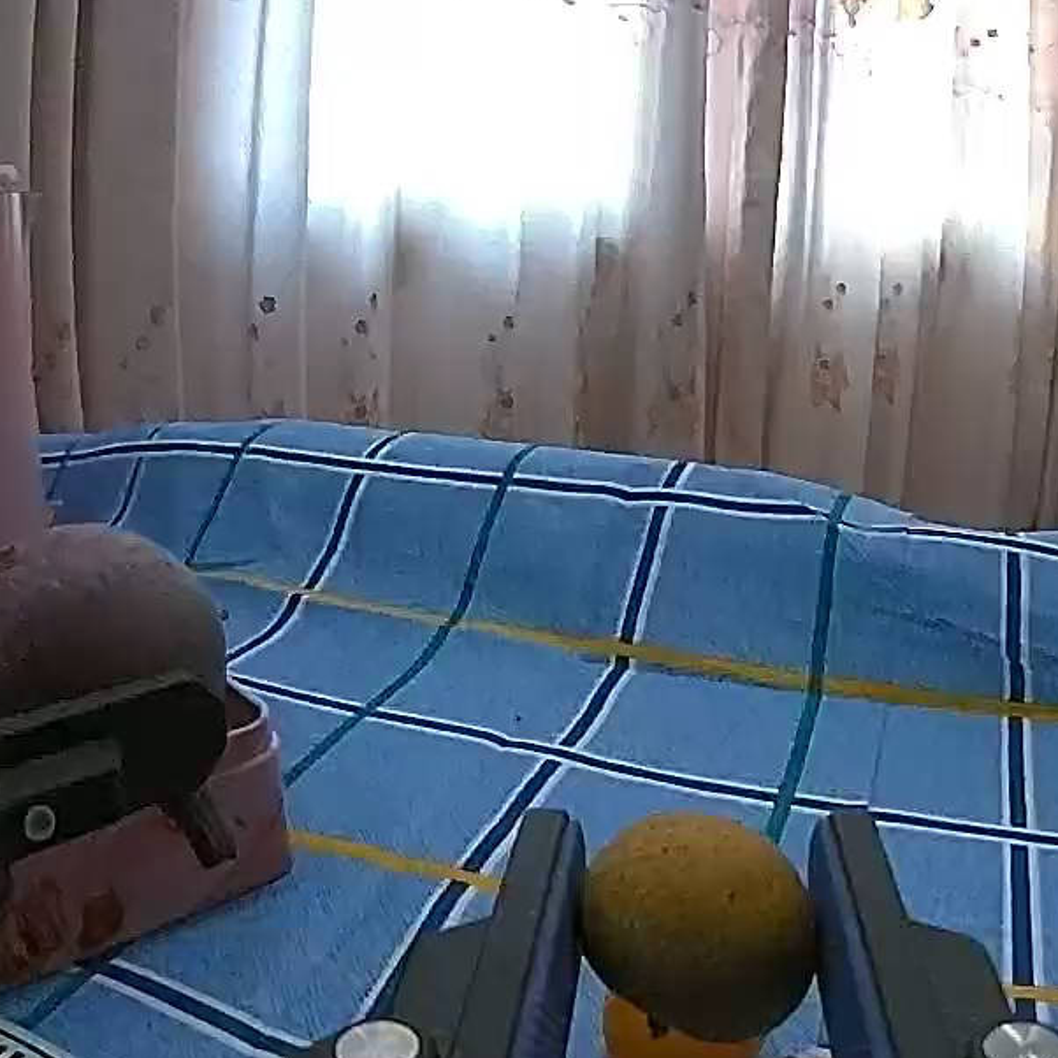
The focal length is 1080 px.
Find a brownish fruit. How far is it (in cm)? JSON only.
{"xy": [689, 911], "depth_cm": 10.3}
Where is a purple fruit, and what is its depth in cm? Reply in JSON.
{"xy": [74, 610], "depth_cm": 14.2}
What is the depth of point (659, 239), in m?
1.47
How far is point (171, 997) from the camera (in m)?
0.23
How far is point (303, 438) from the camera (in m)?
0.54
